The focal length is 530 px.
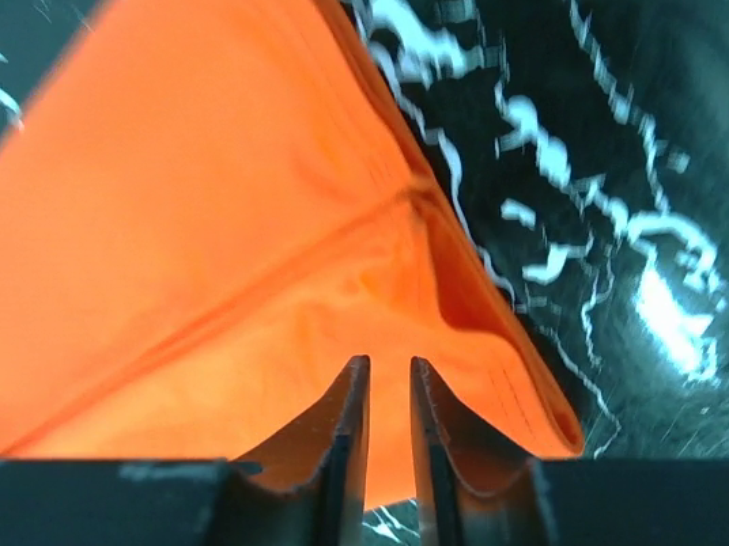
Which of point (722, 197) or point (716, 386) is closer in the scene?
point (722, 197)

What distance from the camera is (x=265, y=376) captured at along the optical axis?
9.28 inches

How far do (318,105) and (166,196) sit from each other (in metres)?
0.079

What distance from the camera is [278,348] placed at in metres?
0.225

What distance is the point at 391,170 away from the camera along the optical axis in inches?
6.83

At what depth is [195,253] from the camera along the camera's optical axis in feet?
0.734

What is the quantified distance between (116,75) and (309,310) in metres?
0.112

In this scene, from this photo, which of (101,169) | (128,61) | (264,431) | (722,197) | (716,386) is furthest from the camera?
(264,431)

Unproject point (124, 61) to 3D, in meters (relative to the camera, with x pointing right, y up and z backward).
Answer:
(-0.087, 0.077, -0.201)

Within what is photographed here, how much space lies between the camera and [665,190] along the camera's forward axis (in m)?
0.153

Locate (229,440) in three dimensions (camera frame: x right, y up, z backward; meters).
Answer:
(-0.067, -0.083, -0.263)

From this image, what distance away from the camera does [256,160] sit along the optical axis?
0.196 metres

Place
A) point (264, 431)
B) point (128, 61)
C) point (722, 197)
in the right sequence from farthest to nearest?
point (264, 431)
point (128, 61)
point (722, 197)

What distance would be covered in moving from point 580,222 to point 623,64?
0.046m

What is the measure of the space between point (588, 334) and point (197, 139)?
0.157 metres

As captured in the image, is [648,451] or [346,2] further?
[648,451]

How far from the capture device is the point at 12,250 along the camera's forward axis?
26.3cm

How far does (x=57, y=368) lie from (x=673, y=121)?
30.4cm

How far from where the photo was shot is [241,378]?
0.242 meters

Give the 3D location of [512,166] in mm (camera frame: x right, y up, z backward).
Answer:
(46, 33, -166)

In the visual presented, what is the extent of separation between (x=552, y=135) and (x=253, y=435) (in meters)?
0.188

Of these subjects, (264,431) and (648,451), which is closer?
(648,451)

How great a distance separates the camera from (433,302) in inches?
7.20
